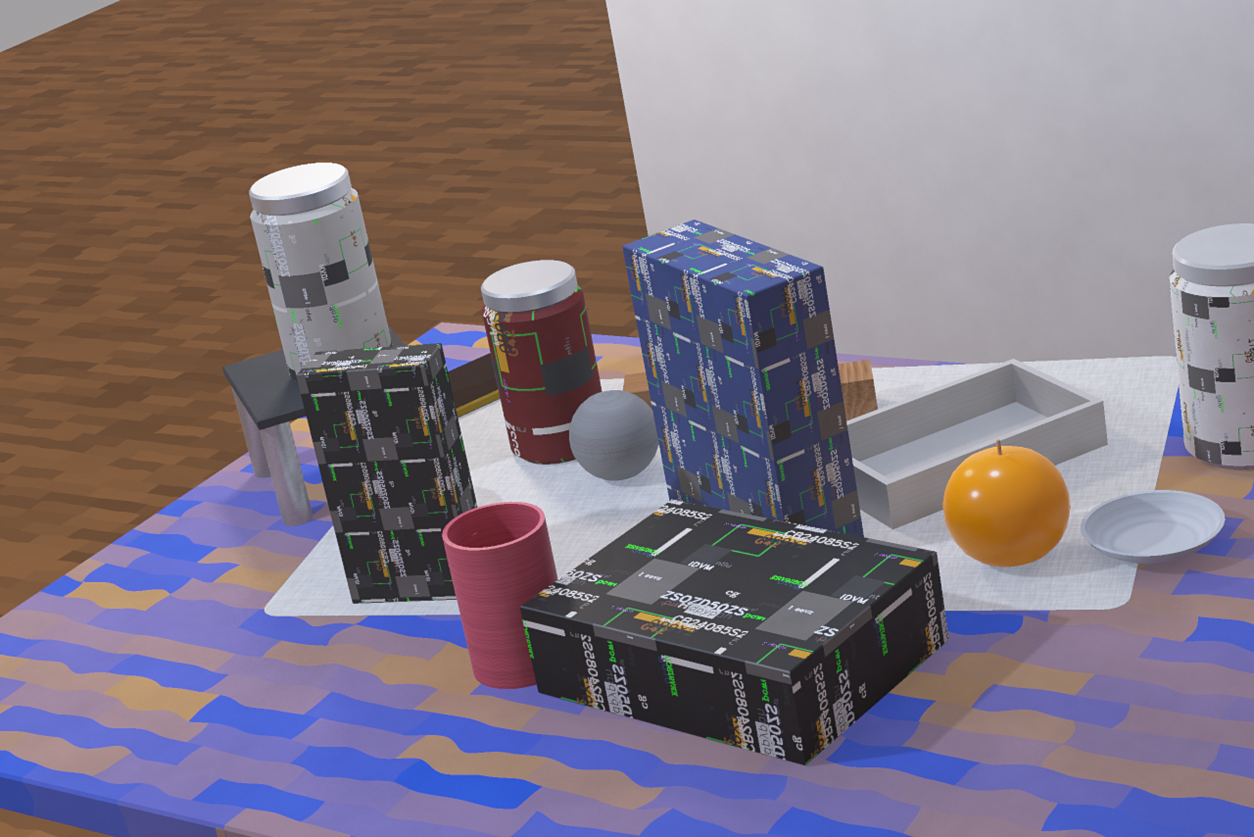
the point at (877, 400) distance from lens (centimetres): 186
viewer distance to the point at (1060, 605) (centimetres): 152
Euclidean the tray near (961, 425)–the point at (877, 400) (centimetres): 9
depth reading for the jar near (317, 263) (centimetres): 178
